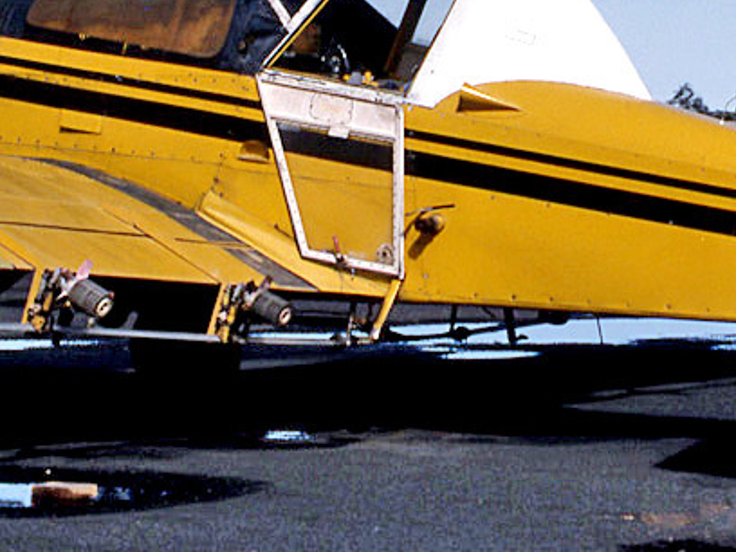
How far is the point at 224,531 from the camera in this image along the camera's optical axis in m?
7.44

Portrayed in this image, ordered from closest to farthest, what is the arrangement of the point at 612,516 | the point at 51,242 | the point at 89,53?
the point at 612,516, the point at 51,242, the point at 89,53

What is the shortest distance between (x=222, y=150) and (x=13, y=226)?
158 centimetres

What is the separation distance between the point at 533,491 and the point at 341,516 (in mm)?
1157

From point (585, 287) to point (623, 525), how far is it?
2324mm

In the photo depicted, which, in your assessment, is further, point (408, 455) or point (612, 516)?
point (408, 455)

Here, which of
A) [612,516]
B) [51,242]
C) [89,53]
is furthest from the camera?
[89,53]

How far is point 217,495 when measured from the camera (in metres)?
8.31

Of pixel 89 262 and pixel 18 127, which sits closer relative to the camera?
pixel 89 262

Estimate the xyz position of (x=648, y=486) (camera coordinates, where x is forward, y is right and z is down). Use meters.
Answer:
(8.78, 1.36, 1.01)

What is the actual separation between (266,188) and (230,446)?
1.53 m

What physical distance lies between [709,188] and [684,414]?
8.28ft

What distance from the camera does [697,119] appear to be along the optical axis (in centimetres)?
1001

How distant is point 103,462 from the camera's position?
9177 mm

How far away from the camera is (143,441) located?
32.9 ft

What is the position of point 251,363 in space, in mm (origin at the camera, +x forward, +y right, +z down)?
(14201, -906, 680)

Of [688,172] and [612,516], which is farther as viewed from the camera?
[688,172]

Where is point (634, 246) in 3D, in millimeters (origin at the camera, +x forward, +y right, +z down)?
(9716, 1433, -160)

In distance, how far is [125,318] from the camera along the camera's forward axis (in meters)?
13.4

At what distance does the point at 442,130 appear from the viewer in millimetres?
10104

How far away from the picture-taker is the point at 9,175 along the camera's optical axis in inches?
412

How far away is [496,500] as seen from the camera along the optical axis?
835 centimetres

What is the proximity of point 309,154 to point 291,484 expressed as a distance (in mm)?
2377
